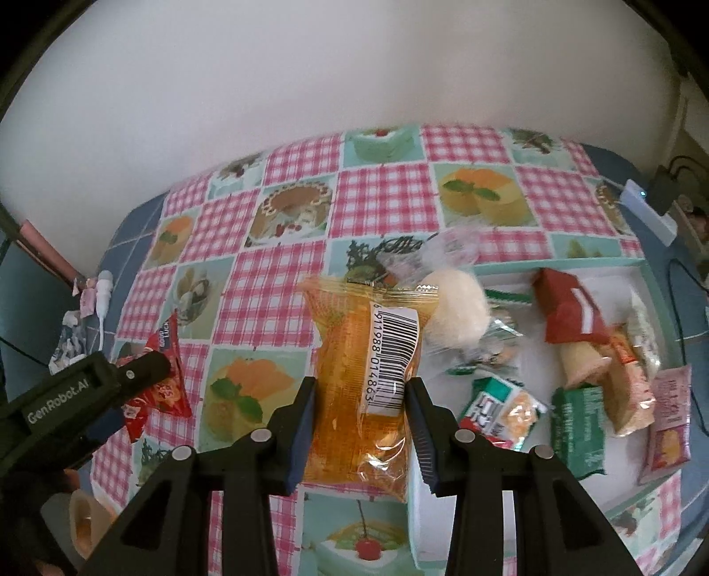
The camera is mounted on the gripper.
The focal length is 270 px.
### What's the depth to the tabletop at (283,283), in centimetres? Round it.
28 cm.

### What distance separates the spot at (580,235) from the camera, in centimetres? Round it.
23 cm.

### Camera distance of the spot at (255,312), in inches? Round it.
11 in.

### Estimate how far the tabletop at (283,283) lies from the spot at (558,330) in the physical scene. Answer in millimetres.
261 mm.

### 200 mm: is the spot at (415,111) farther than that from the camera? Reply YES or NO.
YES.

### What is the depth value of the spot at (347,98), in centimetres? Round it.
33 cm.

